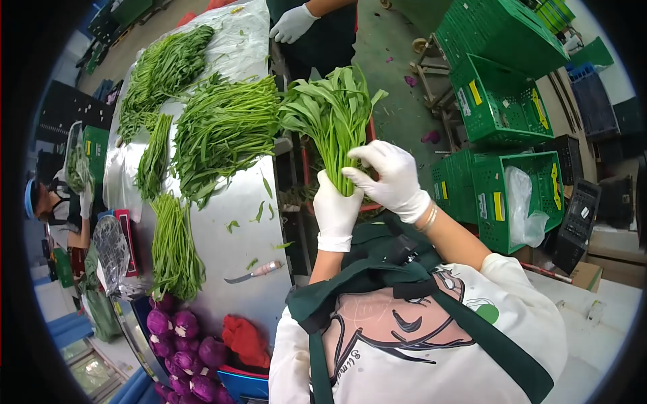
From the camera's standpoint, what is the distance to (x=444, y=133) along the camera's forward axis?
4.273ft

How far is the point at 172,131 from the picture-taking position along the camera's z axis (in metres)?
0.563

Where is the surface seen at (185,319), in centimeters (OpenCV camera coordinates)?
(-53.9, 40.4, 49.5)

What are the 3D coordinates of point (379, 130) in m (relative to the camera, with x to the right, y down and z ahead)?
(0.295, -0.544, 1.406)

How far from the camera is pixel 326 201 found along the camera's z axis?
341 millimetres

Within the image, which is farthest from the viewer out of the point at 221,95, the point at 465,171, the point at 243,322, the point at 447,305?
the point at 465,171

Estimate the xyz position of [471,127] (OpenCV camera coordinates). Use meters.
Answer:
(0.615, -0.359, 0.761)

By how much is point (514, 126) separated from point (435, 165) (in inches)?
25.58

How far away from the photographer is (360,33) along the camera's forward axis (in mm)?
1454

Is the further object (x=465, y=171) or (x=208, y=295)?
(x=465, y=171)

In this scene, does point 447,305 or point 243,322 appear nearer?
point 447,305

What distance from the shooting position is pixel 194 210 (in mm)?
560

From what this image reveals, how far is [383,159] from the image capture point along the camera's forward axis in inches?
10.12

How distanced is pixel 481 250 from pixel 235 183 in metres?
0.635

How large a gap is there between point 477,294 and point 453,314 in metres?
0.044

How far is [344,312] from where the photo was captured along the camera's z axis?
0.238 m

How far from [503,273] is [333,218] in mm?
293

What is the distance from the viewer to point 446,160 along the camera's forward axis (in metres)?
1.138

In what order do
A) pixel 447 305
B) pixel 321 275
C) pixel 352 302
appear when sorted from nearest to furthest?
1. pixel 447 305
2. pixel 352 302
3. pixel 321 275

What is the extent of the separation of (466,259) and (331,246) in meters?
0.235

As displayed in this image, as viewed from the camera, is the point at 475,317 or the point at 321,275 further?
the point at 321,275

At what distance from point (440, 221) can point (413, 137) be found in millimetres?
1246

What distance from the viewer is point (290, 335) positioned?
0.281 m
